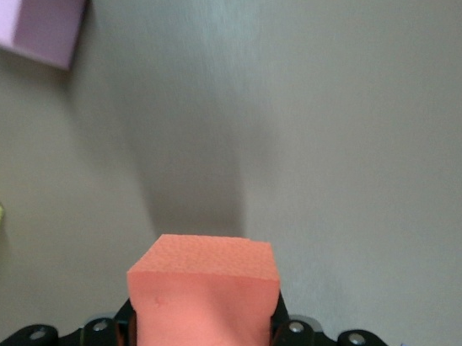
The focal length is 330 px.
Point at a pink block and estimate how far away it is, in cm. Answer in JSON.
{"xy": [27, 16], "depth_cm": 18.1}
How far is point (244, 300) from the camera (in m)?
0.129
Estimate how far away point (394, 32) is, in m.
0.221
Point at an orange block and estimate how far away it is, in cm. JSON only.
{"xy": [205, 292], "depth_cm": 12.9}
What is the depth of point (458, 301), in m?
0.241
